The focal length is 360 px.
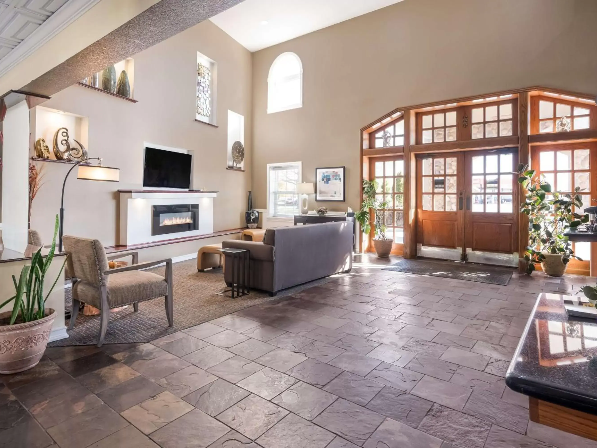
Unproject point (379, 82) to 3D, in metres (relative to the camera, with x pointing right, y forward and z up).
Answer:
(1.66, 7.33, 2.91)

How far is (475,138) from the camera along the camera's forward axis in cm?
643

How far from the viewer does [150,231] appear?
6.16 meters

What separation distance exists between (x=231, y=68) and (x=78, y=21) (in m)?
6.24

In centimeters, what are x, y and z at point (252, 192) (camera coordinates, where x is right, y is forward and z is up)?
(-118, 916, 80)

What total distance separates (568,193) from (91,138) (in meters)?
7.29

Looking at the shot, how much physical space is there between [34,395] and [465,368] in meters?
2.76

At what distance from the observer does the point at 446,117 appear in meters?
6.79

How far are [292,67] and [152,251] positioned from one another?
5557mm

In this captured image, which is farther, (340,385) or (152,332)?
(152,332)

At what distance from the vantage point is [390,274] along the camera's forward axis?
5.69 metres

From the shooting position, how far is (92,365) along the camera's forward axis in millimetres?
2469

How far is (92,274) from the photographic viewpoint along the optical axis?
288cm

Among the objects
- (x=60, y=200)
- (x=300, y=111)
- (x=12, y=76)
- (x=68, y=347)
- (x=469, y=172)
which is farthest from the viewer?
(x=300, y=111)

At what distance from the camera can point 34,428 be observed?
1.79m

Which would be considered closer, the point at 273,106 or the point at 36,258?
the point at 36,258

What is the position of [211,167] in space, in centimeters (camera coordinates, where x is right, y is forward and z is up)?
(-191, 774, 123)

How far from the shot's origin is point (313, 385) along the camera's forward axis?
2228mm

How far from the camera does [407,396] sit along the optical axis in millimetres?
2123

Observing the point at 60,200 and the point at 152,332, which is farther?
the point at 60,200

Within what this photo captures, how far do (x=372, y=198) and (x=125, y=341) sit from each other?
566 centimetres

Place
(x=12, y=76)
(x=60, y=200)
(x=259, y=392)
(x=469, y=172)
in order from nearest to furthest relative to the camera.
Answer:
(x=259, y=392), (x=12, y=76), (x=60, y=200), (x=469, y=172)

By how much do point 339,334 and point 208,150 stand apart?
5.70 metres
